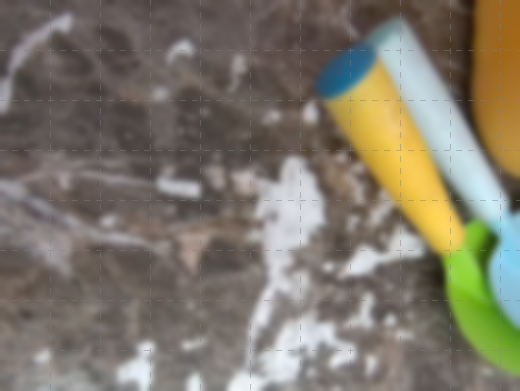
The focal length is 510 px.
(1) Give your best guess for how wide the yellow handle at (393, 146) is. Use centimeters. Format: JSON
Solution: {"estimate_cm": 2.2}
